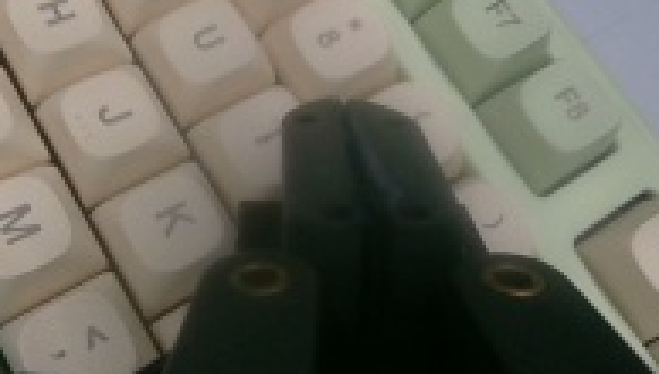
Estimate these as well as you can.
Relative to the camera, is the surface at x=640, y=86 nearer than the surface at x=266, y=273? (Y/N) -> N
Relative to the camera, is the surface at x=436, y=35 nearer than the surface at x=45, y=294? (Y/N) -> N
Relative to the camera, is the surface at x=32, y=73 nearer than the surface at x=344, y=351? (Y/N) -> N
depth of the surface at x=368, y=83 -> 0.117 m
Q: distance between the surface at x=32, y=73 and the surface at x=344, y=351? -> 0.064 m
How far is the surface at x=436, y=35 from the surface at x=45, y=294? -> 0.075 m
